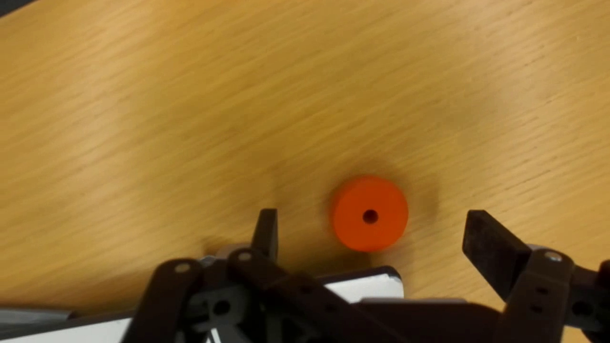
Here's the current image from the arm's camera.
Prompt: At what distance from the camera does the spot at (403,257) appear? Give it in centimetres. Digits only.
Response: 18.3

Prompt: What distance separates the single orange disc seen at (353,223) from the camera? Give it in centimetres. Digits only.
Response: 16.5

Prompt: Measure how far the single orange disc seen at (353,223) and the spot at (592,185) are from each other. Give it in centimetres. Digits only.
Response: 12.4

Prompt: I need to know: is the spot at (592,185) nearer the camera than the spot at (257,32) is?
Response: Nope

